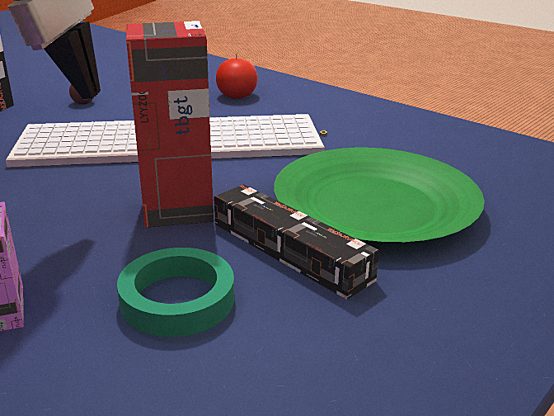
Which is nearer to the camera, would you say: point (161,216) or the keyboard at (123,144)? point (161,216)
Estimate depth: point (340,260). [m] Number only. 0.585
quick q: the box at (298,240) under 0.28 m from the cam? no
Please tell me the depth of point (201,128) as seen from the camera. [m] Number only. 0.660
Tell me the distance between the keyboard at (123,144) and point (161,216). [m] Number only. 0.214
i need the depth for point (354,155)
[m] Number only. 0.840
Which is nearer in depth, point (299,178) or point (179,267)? point (179,267)
